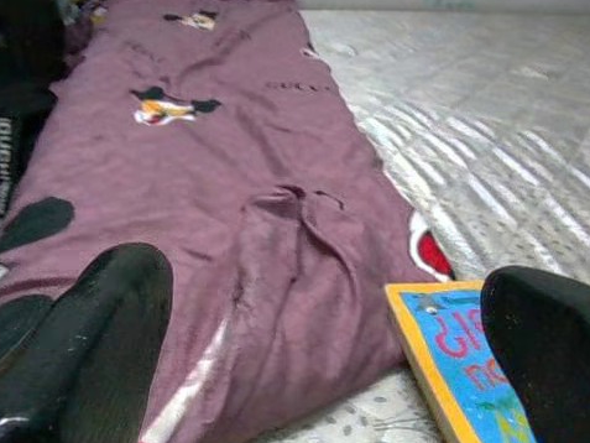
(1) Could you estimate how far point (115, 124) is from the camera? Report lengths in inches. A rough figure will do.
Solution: 26 in
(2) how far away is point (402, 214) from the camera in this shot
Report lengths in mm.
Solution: 486 mm
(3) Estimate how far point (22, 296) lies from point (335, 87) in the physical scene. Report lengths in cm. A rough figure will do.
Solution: 58 cm
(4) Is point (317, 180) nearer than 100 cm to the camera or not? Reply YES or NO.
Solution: YES
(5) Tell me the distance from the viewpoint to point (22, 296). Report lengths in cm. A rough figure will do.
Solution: 39 cm
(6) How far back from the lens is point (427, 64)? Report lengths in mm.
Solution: 1001 mm
